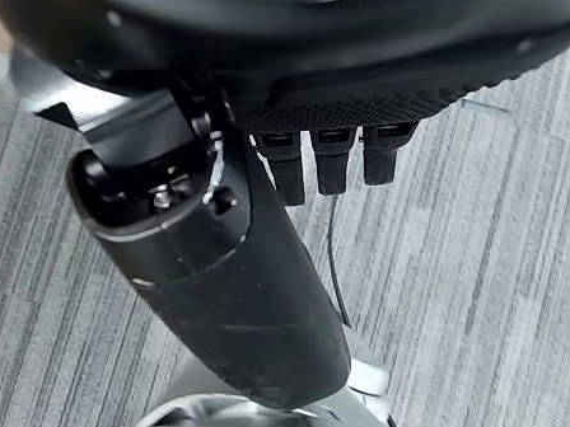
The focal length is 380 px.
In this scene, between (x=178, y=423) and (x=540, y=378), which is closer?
(x=178, y=423)

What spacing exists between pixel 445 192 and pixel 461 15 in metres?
0.566

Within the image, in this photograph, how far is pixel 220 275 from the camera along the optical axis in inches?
2.84

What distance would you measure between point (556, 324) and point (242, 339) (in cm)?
62.2

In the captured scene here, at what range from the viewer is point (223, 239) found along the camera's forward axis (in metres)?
0.068

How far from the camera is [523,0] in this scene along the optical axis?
4.8cm

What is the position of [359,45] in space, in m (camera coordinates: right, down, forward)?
(0.009, -0.021, 0.050)

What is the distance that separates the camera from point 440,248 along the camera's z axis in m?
0.561

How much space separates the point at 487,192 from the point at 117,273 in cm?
55.3

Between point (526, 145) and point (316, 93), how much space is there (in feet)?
2.068

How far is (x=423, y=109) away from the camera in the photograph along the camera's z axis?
0.243 ft

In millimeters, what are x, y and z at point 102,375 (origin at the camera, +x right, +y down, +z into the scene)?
(-260, 231, 538)

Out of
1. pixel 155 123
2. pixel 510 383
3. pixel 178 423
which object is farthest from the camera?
pixel 510 383

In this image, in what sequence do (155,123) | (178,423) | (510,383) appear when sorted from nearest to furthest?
(155,123) → (178,423) → (510,383)

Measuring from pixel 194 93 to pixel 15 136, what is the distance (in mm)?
645

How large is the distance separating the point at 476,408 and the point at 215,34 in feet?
2.073

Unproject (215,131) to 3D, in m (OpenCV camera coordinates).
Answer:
(-0.012, -0.014, 0.066)

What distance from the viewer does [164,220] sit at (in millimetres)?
64

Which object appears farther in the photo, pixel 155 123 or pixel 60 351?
pixel 60 351

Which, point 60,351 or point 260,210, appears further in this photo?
point 60,351

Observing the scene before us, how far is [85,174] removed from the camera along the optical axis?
0.068 meters

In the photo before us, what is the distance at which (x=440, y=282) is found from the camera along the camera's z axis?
55.4 centimetres

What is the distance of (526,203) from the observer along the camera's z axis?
569mm
